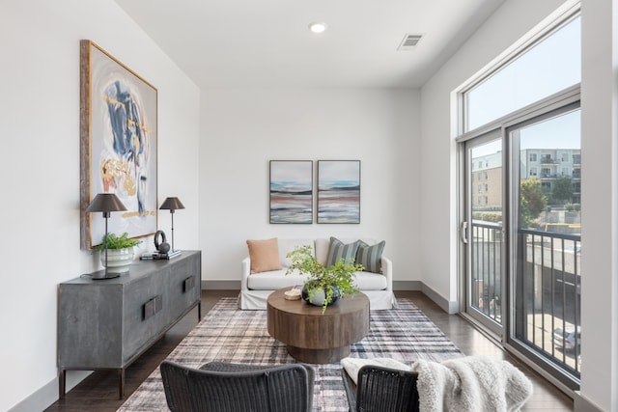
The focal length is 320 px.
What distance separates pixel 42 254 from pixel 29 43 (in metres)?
1.29

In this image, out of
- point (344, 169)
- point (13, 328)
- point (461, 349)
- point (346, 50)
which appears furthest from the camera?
point (344, 169)

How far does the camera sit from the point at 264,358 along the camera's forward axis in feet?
8.99

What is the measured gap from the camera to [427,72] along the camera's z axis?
4352 mm

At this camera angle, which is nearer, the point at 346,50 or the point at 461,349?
the point at 461,349

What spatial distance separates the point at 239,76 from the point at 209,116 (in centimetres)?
86

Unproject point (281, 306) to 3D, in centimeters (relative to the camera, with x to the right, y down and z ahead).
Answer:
(-24, 86, 277)

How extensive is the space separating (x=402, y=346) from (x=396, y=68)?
3.32 metres

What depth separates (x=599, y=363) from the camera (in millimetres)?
1876

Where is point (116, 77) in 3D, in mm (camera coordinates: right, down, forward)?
(-1622, -1081, 2713)

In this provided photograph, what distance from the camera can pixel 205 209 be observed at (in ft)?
16.1

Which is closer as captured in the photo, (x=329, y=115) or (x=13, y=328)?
(x=13, y=328)

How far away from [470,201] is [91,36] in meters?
4.04

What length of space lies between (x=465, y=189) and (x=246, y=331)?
2986mm

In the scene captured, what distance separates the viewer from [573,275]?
7.55 feet

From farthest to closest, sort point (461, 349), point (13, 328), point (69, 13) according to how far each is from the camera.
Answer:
point (461, 349) > point (69, 13) > point (13, 328)

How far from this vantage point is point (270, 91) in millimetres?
4930

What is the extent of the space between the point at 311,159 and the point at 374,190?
1073mm

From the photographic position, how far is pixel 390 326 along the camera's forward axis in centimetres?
347

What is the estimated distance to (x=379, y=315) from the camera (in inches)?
149

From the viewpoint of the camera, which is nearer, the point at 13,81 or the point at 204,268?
the point at 13,81

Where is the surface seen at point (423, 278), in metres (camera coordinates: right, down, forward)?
(1.72, 1.09, 4.84)

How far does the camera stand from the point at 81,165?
92.4 inches
